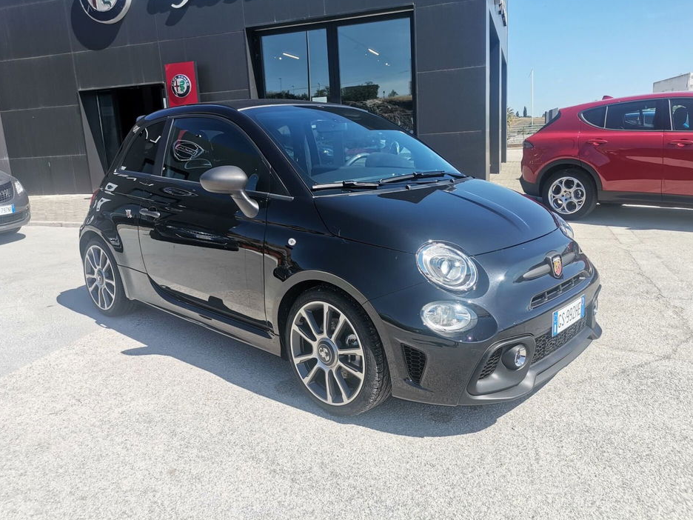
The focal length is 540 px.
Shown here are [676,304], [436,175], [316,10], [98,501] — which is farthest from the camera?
[316,10]

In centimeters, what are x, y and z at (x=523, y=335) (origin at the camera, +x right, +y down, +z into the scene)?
(84, 36, 258)

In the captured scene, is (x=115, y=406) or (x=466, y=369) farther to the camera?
(x=115, y=406)

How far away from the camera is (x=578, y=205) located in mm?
7957

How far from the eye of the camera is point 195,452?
2.70 meters

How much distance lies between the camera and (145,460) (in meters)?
2.64

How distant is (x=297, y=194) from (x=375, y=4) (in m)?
8.83

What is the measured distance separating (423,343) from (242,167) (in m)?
1.61

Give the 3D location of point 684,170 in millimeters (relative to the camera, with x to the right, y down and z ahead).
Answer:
(4362, -1152, 6986)

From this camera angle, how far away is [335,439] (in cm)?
277

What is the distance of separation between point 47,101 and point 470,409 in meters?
14.1

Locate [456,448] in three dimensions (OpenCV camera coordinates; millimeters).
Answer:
(540, 925, 2664)

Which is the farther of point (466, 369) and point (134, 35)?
point (134, 35)

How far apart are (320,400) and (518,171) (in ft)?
43.8

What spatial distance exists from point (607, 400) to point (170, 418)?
8.02 feet

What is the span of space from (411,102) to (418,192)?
839 cm

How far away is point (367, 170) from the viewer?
346 centimetres

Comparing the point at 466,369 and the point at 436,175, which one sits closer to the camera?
the point at 466,369

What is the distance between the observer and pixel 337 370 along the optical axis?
292 cm

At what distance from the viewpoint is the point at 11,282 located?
6.10 metres

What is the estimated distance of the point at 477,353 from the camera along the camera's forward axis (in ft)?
8.11

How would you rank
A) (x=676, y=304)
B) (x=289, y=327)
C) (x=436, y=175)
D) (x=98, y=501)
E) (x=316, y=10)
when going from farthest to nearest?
(x=316, y=10), (x=676, y=304), (x=436, y=175), (x=289, y=327), (x=98, y=501)

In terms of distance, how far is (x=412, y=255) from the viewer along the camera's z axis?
260cm
